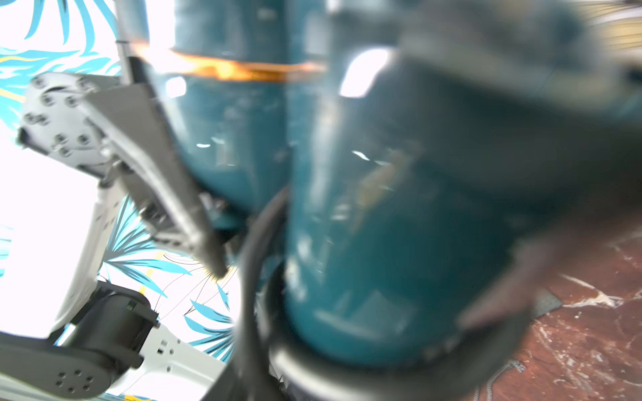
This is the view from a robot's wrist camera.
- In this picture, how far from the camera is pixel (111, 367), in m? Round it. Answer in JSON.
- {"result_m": 0.23}
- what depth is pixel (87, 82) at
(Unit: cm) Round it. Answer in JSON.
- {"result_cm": 15}
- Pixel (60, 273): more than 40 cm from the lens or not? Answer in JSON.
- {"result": false}
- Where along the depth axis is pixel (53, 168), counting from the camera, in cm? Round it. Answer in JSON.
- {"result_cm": 16}
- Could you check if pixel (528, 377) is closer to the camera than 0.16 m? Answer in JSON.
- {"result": false}
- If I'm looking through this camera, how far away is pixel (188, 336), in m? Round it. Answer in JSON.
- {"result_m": 0.62}
